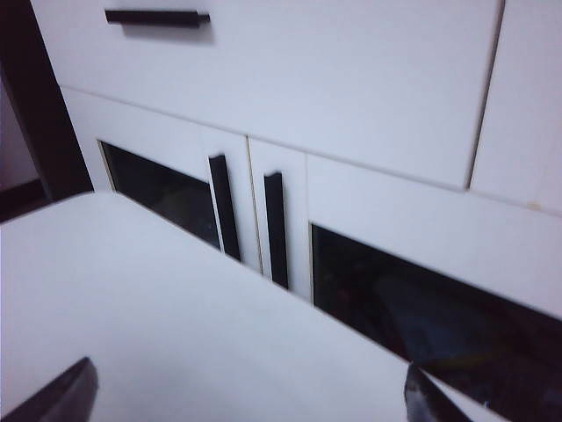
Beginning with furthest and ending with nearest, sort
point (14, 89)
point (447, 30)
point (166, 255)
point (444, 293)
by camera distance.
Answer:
1. point (14, 89)
2. point (166, 255)
3. point (444, 293)
4. point (447, 30)

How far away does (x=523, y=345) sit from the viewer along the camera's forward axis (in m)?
0.284

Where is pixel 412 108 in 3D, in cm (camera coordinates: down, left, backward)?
(-6.6, -8.2, -26.1)

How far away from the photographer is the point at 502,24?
0.687 ft

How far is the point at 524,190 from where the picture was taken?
23.8cm

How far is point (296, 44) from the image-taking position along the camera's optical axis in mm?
298

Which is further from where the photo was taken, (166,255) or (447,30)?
(166,255)

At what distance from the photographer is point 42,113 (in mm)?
1685

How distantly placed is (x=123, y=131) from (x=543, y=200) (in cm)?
49.2

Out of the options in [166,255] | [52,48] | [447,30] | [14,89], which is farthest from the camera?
[14,89]

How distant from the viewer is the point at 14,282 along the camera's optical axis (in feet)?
1.262

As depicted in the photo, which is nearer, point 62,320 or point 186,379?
point 186,379

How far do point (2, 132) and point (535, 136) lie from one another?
98.01 inches

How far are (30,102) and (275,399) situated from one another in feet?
5.915

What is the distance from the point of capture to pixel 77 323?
333mm

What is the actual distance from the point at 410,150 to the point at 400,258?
0.309ft

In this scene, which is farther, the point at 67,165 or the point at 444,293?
the point at 67,165

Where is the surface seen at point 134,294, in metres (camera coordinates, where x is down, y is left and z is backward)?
(0.076, 0.137, -0.363)

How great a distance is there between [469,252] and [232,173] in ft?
0.793

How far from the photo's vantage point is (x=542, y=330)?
26.9cm

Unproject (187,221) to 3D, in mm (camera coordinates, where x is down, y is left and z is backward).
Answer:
(17, 132, -535)

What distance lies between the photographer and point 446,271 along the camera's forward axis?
29.9cm

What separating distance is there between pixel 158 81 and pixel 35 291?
9.58 inches
